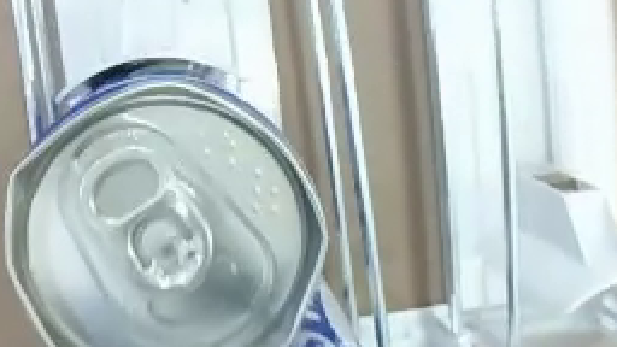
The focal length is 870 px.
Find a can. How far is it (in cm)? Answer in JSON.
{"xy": [162, 210], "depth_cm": 13.6}
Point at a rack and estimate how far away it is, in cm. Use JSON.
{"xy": [543, 66], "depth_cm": 27.0}
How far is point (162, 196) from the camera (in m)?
0.135
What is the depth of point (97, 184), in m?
0.134
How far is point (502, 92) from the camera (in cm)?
26.9
